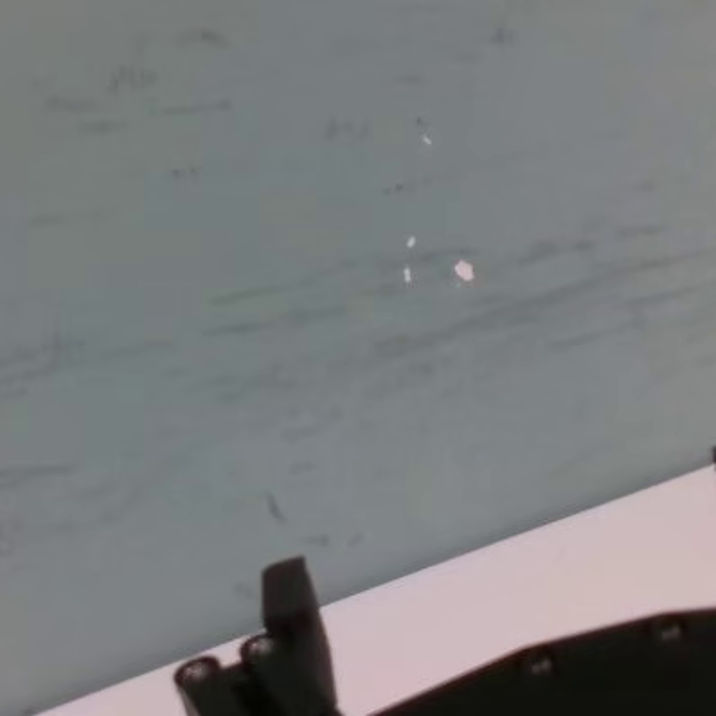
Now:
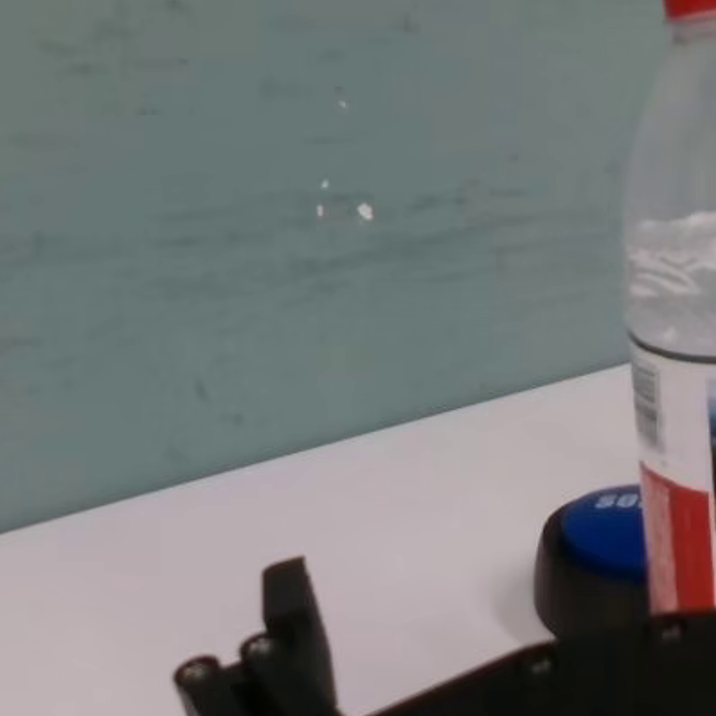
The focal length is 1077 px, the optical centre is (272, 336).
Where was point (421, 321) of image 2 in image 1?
[546, 399]
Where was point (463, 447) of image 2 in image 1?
[617, 564]
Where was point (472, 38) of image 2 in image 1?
[583, 44]
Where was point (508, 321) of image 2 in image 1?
[655, 390]
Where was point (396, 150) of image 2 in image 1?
[498, 191]
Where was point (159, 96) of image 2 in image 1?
[195, 152]
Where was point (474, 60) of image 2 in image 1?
[587, 70]
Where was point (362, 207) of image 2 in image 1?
[460, 266]
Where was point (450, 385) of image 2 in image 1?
[588, 476]
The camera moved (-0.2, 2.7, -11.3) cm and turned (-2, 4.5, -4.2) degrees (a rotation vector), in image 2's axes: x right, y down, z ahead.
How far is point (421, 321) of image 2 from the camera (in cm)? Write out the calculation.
Same point in image 1: (546, 399)
Lens distortion: small
Corrected for the turn = (546, 399) rotated by (2, -4.5, 4.2) degrees = (453, 377)
Shift in y = 377 - 321 = 56 px
Pixels from centre = 377 - 336 = 41 px
Depth = (focal length · move down - pixels from centre · move ahead) / shift = (1077 · 2.7 - 41 · (-11.3)) / 56 = (2907.9 - (-463.3)) / 56 = 3371.2 / 56 = 60.2 cm
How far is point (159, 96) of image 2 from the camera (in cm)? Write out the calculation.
Same point in image 1: (195, 152)
Lens distortion: small
Corrected for the turn = (195, 152) rotated by (2, -4.5, 4.2) degrees = (124, 103)
Shift in x = 124 - 159 = -35 px
Pixels from centre = 124 - 272 = -148 px
Depth = (focal length · move right - pixels from centre · move ahead) / shift = (1077 · (-0.2) - (-148) · (-11.3)) / (-35) = (-215.4 - 1672.4) / (-35) = -1887.8 / (-35) = 53.9 cm
